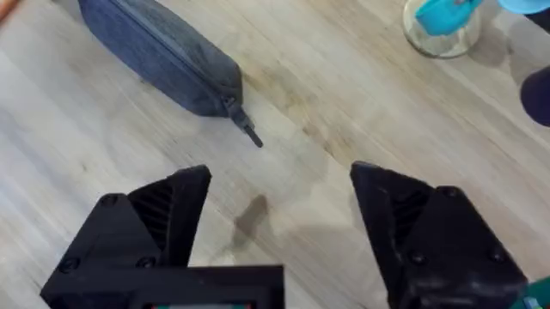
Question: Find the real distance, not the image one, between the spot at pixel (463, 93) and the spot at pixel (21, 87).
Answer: approximately 55.7 cm

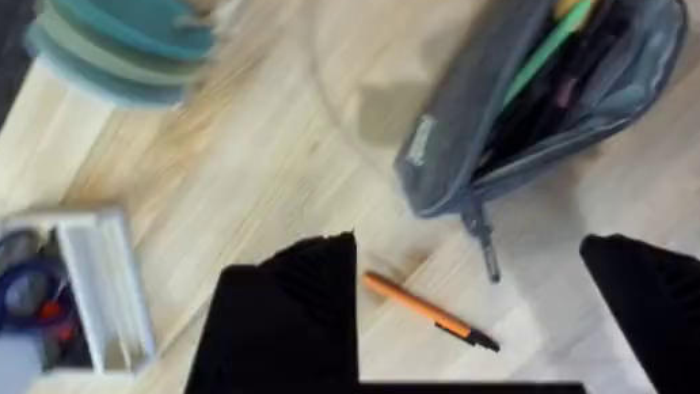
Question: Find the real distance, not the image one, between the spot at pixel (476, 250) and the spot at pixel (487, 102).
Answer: approximately 16.5 cm

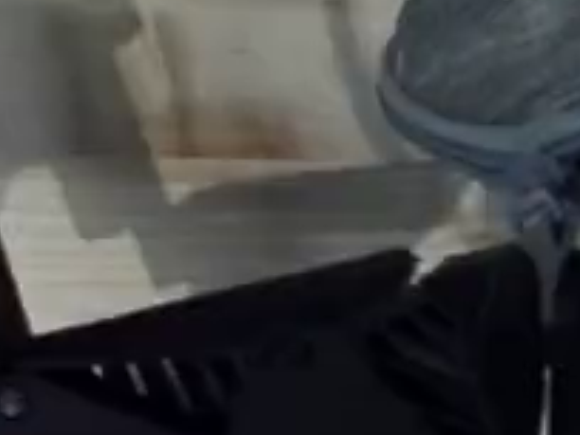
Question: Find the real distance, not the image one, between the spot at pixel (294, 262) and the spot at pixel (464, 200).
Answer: approximately 5.9 cm

